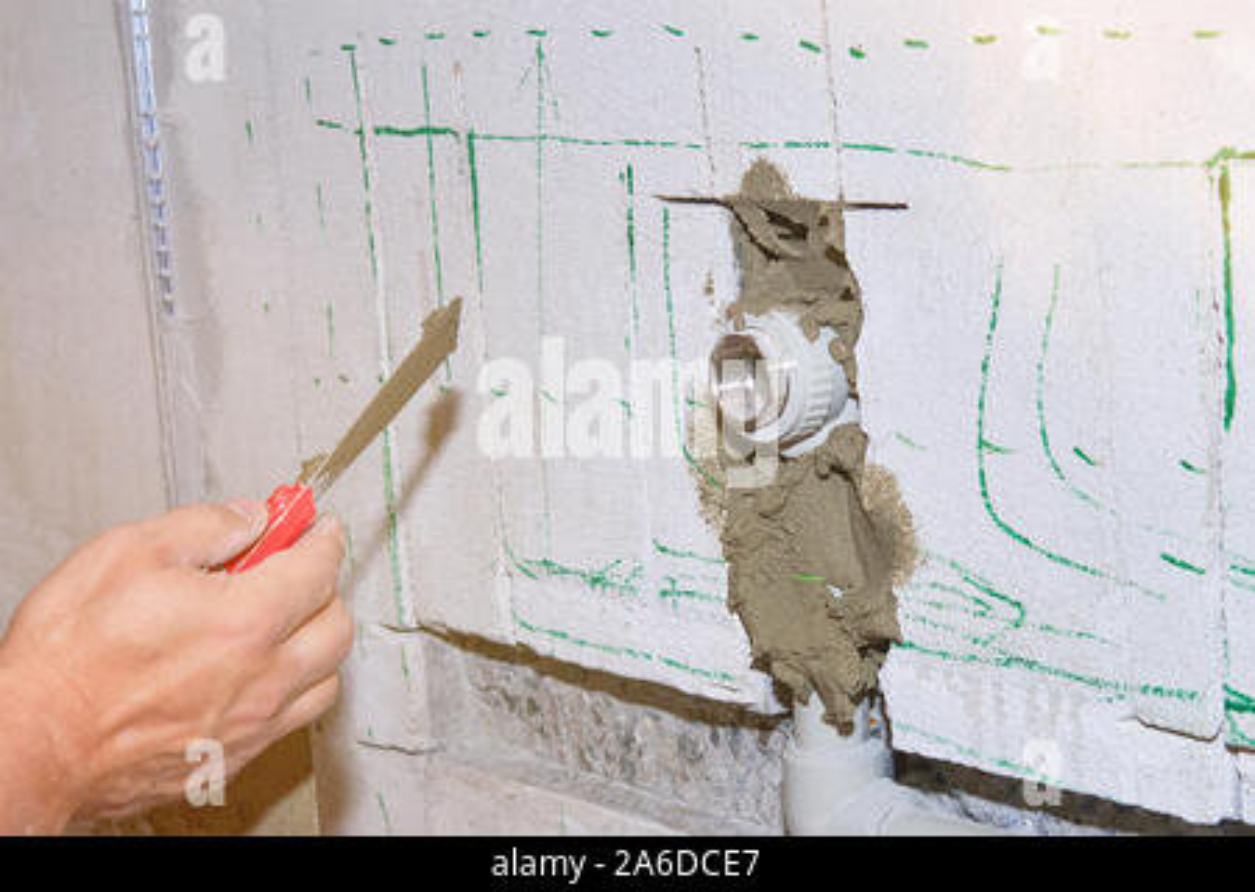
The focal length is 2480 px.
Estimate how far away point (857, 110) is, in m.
1.01
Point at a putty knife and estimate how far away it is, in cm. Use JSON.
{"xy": [352, 444], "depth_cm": 101.0}
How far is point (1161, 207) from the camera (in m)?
0.94
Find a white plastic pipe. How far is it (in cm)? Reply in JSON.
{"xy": [854, 784], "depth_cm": 109.6}
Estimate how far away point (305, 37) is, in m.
1.22
